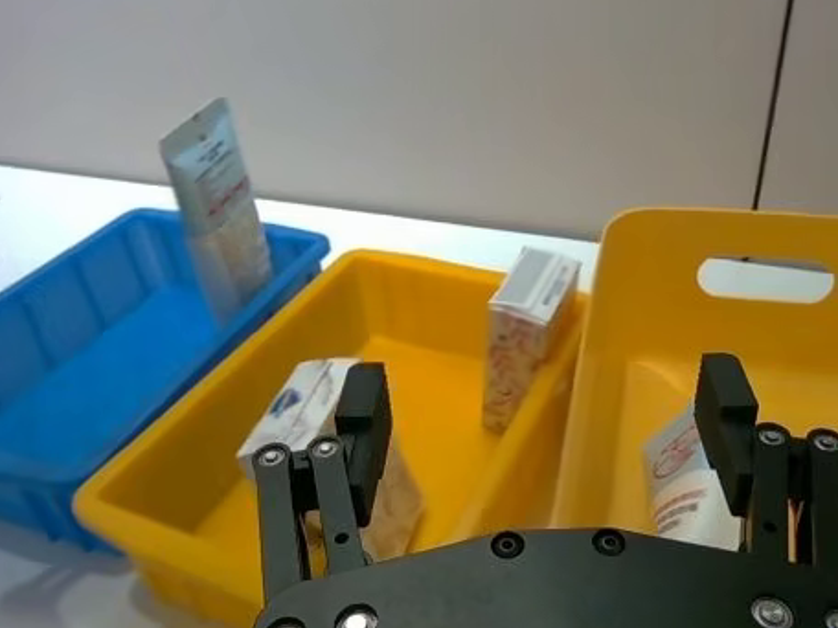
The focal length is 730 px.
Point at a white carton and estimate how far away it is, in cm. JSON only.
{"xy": [533, 298], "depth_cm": 38.3}
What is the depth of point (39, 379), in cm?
49.1
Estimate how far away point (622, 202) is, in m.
0.62
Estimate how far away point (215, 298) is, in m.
0.47
